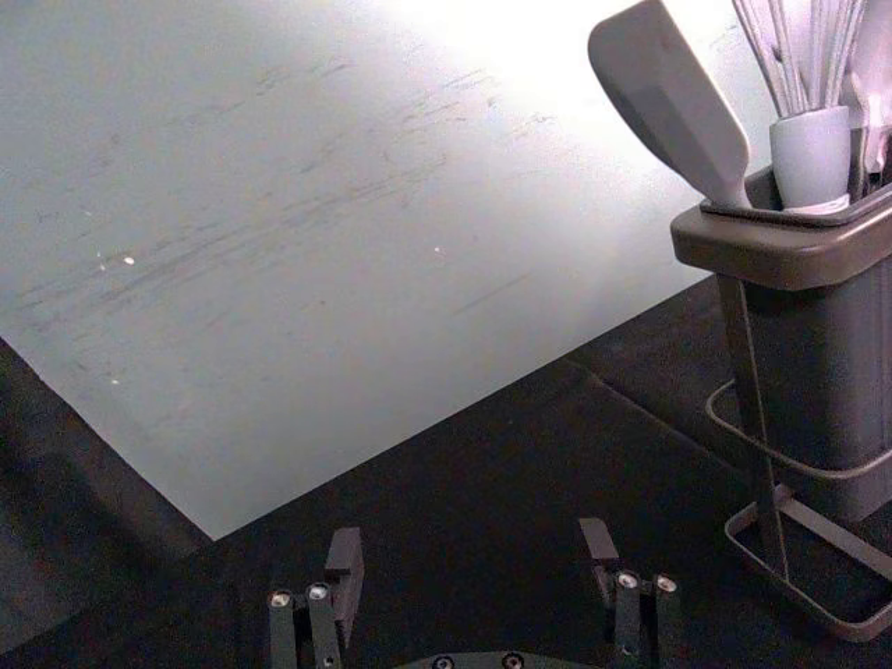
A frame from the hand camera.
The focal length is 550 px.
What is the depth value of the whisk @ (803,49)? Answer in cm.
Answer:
~18.9 cm.
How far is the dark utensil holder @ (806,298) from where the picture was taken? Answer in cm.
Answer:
~18.2 cm.
